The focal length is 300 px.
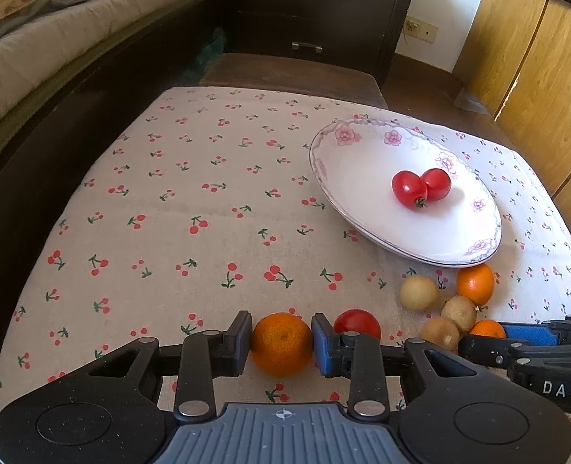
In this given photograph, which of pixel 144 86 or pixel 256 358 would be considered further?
pixel 144 86

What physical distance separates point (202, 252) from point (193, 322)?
0.164 ft

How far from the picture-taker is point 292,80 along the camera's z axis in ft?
1.325

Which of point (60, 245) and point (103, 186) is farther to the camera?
point (103, 186)

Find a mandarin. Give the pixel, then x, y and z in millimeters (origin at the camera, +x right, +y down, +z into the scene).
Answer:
(282, 344), at (-2, 51, 130)

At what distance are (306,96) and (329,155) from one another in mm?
163

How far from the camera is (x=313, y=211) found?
23.4cm

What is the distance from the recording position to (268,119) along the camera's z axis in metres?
0.323

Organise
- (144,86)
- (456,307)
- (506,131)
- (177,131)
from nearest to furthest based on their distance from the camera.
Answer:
(456,307) → (177,131) → (144,86) → (506,131)

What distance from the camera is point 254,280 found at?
188 millimetres

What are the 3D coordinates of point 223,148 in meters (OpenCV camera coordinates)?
(-0.059, -0.081, 0.273)

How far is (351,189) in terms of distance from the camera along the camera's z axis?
247 mm

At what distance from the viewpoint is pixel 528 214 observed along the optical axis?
11.34 inches

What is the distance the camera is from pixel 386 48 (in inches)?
30.43

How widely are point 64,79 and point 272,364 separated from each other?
332 millimetres

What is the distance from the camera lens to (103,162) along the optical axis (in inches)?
9.29

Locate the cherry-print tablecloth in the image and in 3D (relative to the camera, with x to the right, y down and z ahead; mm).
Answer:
(189,205), at (-73, -21, 218)

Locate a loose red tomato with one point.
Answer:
(358, 323)

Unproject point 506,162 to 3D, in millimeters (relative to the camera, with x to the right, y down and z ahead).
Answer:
(343, -116, 361)

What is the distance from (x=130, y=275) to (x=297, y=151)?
7.57 inches
